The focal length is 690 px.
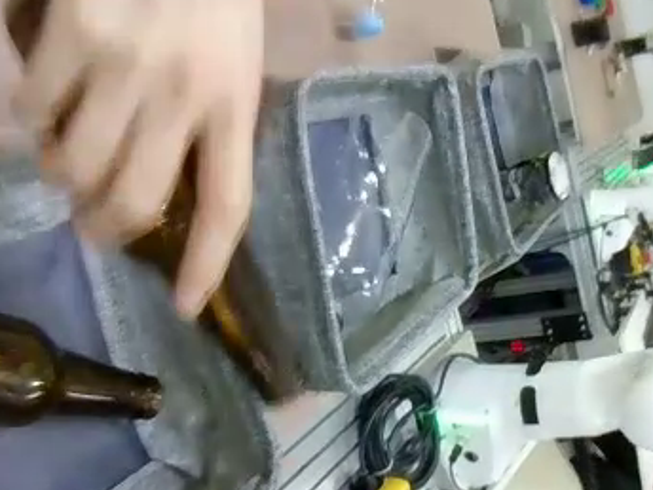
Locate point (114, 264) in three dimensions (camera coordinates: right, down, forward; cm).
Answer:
(-13.1, 1.0, 41.3)

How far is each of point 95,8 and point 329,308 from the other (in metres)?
0.27

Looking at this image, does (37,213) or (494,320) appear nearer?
(37,213)

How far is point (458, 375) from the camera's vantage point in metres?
1.00

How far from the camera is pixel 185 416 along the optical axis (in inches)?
16.73

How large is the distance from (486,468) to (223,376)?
2.266ft

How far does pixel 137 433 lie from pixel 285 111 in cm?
22.0

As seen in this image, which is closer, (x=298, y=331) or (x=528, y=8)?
(x=298, y=331)

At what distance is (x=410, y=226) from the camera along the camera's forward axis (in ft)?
2.27

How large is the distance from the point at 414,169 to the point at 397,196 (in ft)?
0.10

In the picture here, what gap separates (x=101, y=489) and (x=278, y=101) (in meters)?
0.26

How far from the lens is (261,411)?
40.0cm

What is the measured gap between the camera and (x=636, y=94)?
8.065 feet

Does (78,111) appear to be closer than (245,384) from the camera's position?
Yes

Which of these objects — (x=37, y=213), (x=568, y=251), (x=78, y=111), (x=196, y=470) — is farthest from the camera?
(x=568, y=251)

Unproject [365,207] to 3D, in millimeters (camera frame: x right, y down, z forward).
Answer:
(37, -36, 659)

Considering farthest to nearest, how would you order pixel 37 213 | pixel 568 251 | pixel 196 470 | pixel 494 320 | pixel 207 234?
pixel 494 320, pixel 568 251, pixel 196 470, pixel 37 213, pixel 207 234

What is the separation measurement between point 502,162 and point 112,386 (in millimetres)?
739

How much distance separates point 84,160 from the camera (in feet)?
0.73

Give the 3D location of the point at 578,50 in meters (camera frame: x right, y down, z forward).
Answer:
(0.702, -0.578, 1.842)

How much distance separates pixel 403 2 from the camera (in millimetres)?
806

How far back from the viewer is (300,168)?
421 millimetres

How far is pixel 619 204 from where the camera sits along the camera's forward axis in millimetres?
1856
